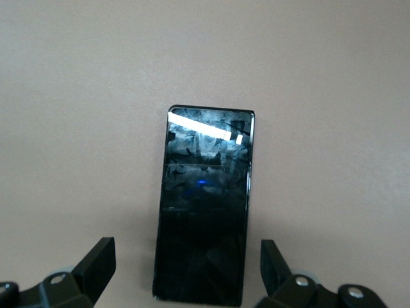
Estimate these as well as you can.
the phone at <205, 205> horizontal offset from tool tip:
Right 1 centimetre
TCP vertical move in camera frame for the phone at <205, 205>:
Up
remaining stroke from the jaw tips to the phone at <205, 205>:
3 centimetres
